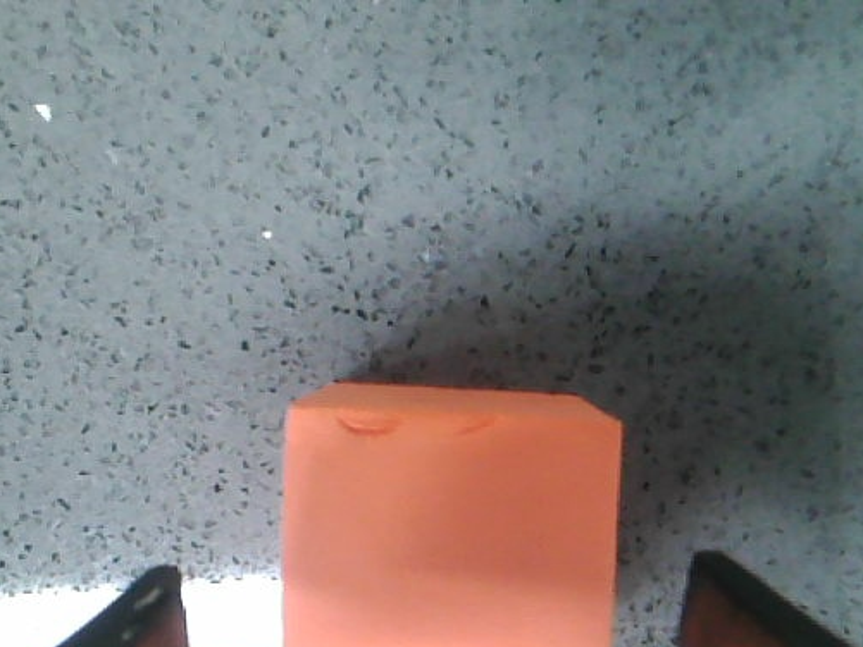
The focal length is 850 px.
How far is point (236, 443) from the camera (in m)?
0.21
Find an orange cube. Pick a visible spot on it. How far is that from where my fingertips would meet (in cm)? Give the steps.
Where the fingertips would meet: pixel (455, 625), depth: about 11.7 cm
Orange cube: pixel (448, 520), depth: about 15.2 cm
Ahead = object depth - fingertip depth = 15.2 - 11.7 = 3.5 cm
Right of the fingertips: about 0.0 cm
Down from the fingertips: about -0.9 cm
Total distance = sqrt(ahead^2 + right^2 + down^2) = sqrt(3.5^2 + 0.0^2 + (-0.9)^2) = 3.6 cm
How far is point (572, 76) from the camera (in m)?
0.21
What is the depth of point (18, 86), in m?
0.21
